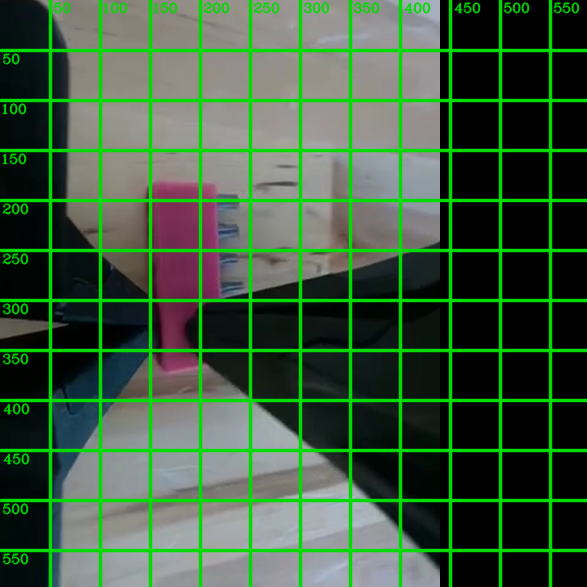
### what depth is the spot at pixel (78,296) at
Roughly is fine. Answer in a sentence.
Relative to the camera, the spot at pixel (78,296) sits at a depth of 6cm.

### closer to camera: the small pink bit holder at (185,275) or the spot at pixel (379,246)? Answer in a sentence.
Depth-wise, of the small pink bit holder at (185,275) and the spot at pixel (379,246), the nearer is the small pink bit holder at (185,275).

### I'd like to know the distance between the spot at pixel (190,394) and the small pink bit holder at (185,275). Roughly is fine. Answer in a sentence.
The direct distance between the spot at pixel (190,394) and the small pink bit holder at (185,275) works out to 3cm.

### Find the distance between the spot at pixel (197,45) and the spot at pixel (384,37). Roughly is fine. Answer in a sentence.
The Euclidean distance from the spot at pixel (197,45) to the spot at pixel (384,37) measures 6cm.

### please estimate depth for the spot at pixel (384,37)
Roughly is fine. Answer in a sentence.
The estimated depth of the spot at pixel (384,37) from the camera is 12cm.

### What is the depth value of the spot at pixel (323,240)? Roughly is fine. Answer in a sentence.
The camera's distance to the spot at pixel (323,240) comes out to 12cm.

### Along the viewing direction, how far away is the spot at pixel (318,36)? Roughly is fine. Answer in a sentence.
From the viewpoint of this photo, the spot at pixel (318,36) is 12cm away.

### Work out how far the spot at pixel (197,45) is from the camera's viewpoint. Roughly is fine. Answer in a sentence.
The z-distance from the camera to the spot at pixel (197,45) is 10cm.

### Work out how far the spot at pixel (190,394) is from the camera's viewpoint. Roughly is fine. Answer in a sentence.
The z-distance from the camera to the spot at pixel (190,394) is 11cm.

